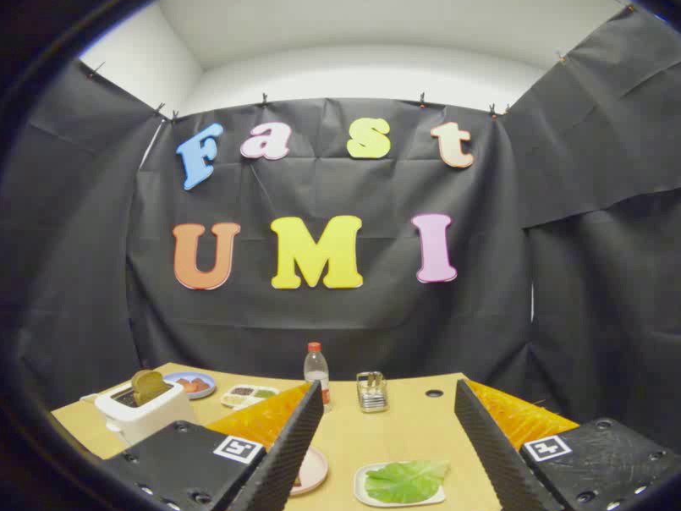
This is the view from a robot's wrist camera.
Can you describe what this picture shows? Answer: A gripper's two fingers reach over a light wooden table holding a toaster, a bottle and plates of food, with colourful letters spelling "Fast UMI" on a black cloth behind it.
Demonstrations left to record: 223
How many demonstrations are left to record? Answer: There are 223 demonstrations left to record.
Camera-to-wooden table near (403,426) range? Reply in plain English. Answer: It's about 20.5 inches away.
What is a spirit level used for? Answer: A spirit level is used to check whether a surface is perfectly horizontal or vertical.
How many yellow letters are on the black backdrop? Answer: Two yellow letters
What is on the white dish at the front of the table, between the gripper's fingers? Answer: A green leaf, like lettuce
